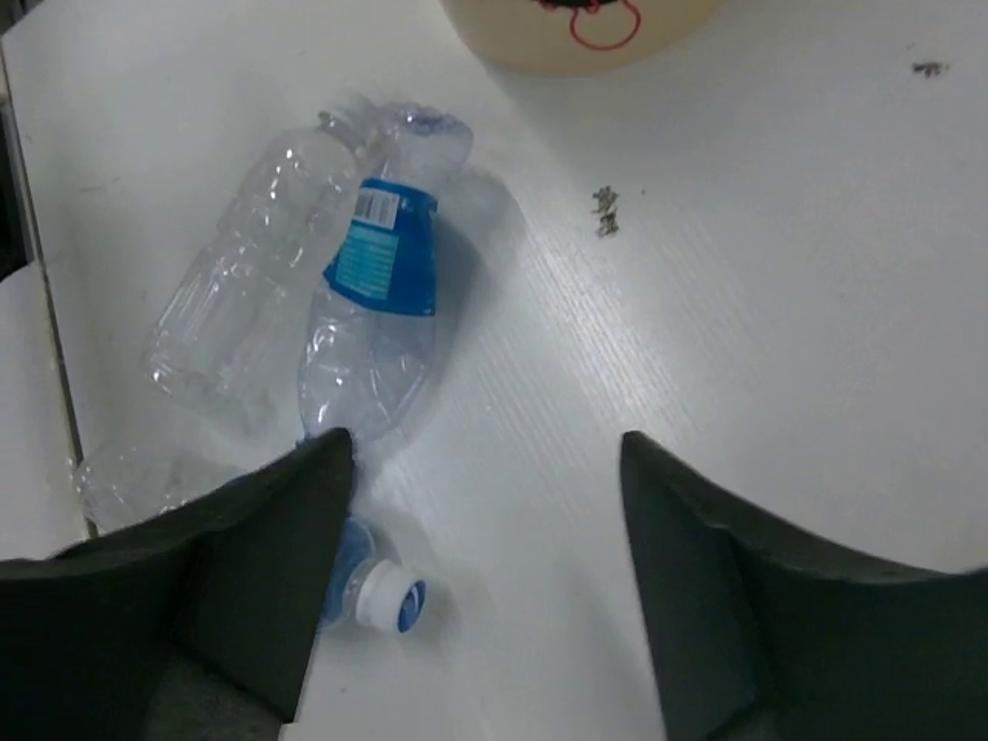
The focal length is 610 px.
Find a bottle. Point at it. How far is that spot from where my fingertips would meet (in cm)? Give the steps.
Where the fingertips would meet: pixel (483, 444), depth: about 14.9 cm
Bottle: pixel (372, 315), depth: about 31.6 cm
Forward = object depth - fingertip depth = 31.6 - 14.9 = 16.7 cm
Right of the fingertips: about -6.4 cm
Down from the fingertips: about -4.5 cm
Total distance = sqrt(forward^2 + right^2 + down^2) = sqrt(16.7^2 + (-6.4)^2 + (-4.5)^2) = 18.4 cm
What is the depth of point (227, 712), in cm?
8.4
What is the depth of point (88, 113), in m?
0.52
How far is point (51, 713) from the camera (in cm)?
5.6
